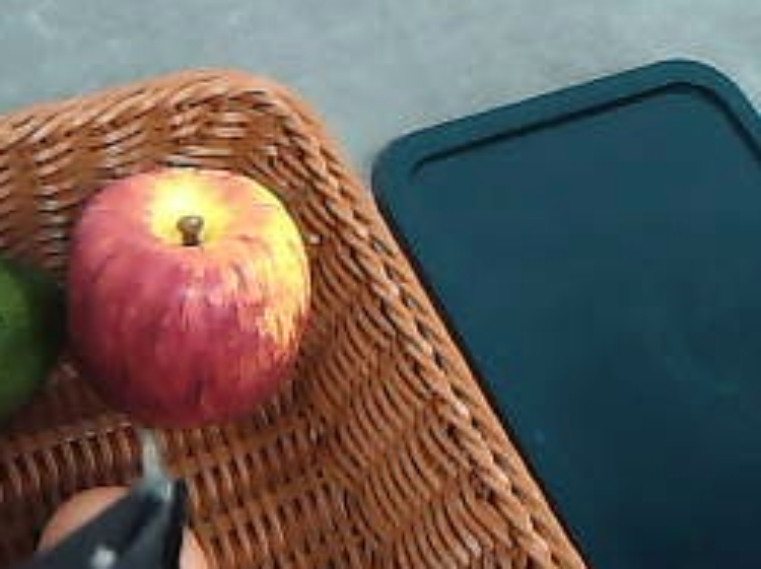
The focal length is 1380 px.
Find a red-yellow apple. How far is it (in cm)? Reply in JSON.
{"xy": [190, 263], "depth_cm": 38.5}
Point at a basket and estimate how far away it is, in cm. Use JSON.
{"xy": [372, 506], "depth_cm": 41.9}
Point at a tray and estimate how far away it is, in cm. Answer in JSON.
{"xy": [671, 321], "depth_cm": 50.3}
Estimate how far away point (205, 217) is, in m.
0.400
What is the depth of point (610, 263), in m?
0.514
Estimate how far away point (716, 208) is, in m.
0.542
